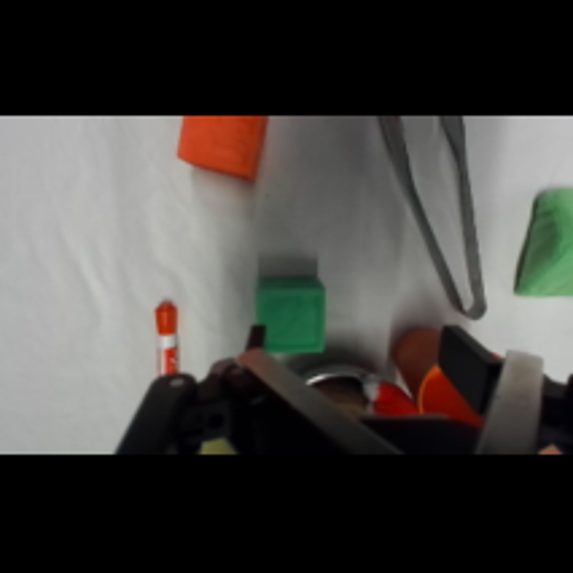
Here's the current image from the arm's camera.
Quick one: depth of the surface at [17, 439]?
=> Approximately 332 millimeters.
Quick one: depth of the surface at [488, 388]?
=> Approximately 115 millimeters.
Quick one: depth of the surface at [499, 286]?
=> Approximately 322 millimeters.
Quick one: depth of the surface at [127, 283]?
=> Approximately 306 millimeters.
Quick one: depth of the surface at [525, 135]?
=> Approximately 294 millimeters.
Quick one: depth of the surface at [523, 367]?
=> Approximately 103 millimeters.
